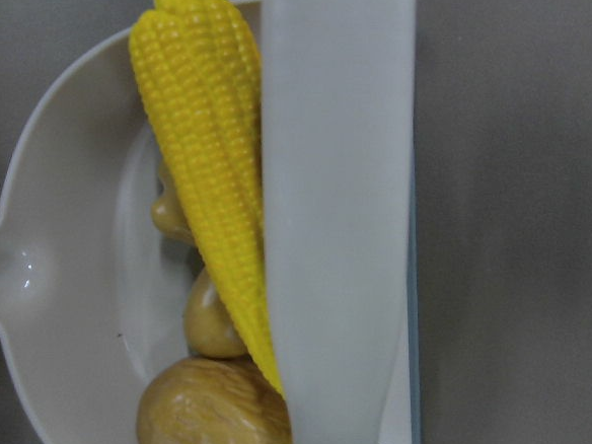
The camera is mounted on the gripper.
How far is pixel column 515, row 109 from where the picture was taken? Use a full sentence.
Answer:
From where the picture was taken, pixel column 515, row 109 is about 8.0 inches away.
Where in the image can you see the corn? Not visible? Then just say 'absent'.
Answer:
column 213, row 181
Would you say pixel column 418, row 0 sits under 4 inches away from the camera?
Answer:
No.
